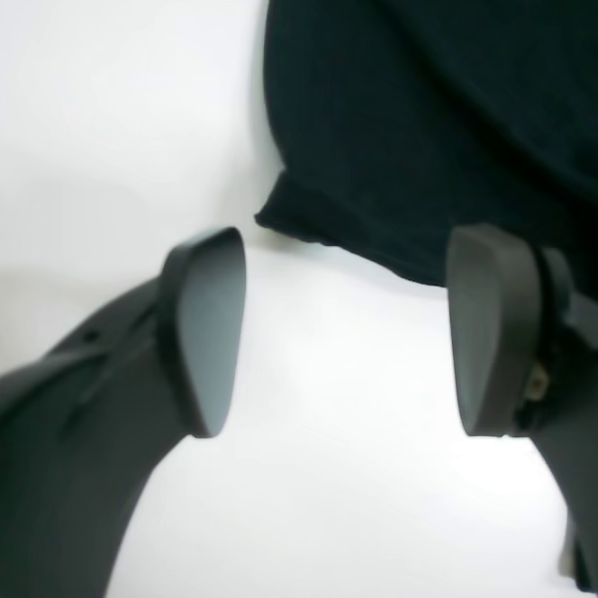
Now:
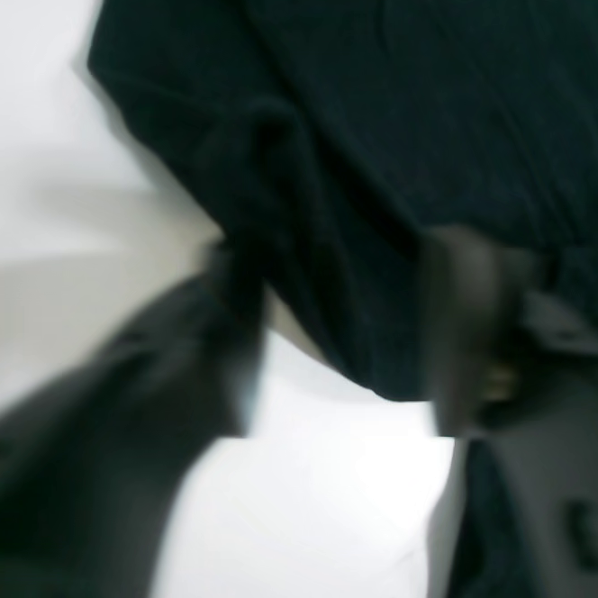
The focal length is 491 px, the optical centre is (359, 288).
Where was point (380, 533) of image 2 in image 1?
hidden
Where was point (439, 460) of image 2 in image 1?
hidden
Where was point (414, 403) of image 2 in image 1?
hidden
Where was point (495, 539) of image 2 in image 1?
out of view
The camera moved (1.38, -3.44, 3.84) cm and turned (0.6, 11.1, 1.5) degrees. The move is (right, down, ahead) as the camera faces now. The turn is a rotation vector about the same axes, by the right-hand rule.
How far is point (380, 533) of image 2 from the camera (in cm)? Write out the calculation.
Match in image 1: hidden, so can't triangulate
Estimated depth ≈ 14.7 cm
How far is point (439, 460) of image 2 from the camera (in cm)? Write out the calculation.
Match in image 1: hidden, so can't triangulate
Estimated depth ≈ 15.4 cm
